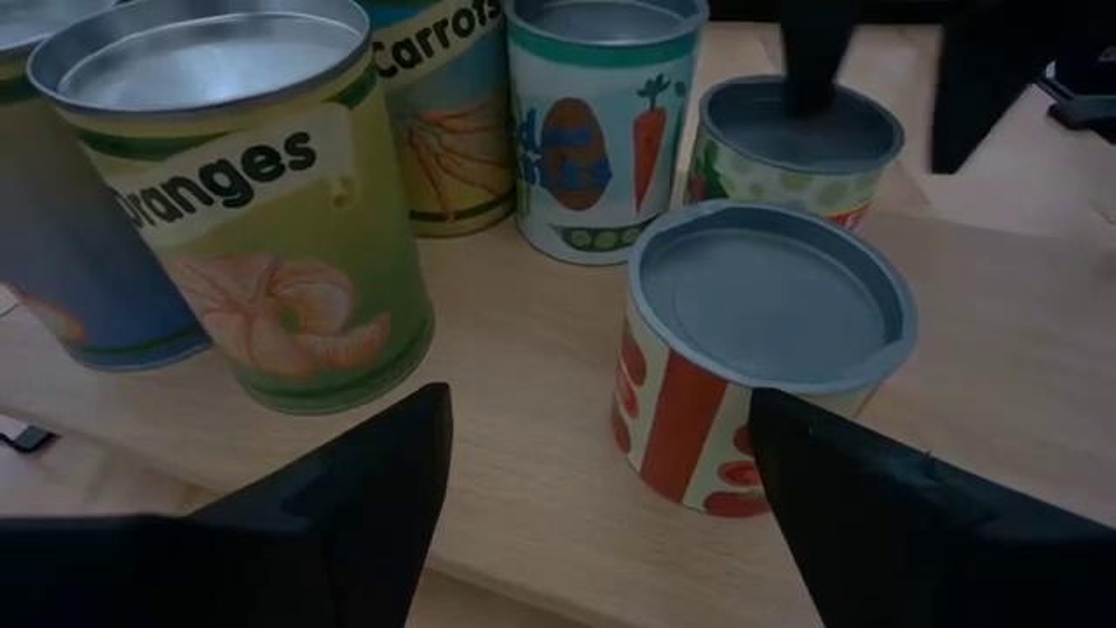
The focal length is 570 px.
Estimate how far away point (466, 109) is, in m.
0.19
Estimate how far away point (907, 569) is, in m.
0.07
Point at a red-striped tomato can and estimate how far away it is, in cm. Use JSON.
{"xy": [759, 351], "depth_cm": 12.5}
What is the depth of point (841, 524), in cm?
7.9
